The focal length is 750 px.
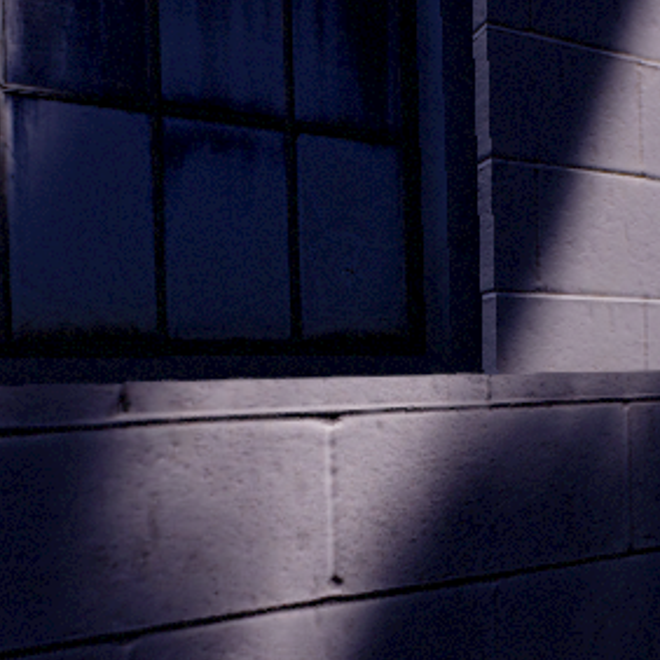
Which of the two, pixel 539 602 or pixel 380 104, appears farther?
pixel 380 104

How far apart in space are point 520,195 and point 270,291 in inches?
16.5

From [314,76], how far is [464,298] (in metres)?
0.42

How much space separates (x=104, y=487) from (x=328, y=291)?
54 cm

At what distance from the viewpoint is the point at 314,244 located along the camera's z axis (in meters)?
1.21

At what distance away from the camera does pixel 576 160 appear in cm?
121

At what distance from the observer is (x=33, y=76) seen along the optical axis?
1.11m

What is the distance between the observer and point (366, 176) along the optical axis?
124cm

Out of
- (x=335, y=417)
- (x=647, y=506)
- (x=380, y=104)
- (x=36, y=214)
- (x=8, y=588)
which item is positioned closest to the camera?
(x=8, y=588)

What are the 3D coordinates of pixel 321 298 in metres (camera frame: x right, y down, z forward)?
(0.00, -0.05, 1.20)

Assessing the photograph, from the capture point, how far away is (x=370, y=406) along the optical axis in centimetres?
86

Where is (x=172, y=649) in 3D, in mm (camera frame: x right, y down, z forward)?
(-155, 326, 772)

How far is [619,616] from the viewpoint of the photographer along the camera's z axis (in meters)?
0.94

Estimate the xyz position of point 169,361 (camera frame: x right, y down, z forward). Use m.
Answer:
(-0.20, 0.05, 1.04)

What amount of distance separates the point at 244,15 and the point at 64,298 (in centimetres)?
50

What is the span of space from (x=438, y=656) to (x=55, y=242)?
2.44ft

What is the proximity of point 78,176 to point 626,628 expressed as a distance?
971 millimetres

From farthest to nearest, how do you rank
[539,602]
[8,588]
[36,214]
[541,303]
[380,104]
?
[380,104], [541,303], [36,214], [539,602], [8,588]

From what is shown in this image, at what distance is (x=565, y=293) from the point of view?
1182 millimetres

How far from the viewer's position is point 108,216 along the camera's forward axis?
1124mm

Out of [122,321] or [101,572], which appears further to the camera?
[122,321]

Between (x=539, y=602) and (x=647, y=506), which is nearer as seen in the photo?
(x=539, y=602)

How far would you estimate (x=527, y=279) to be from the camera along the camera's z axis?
116 cm
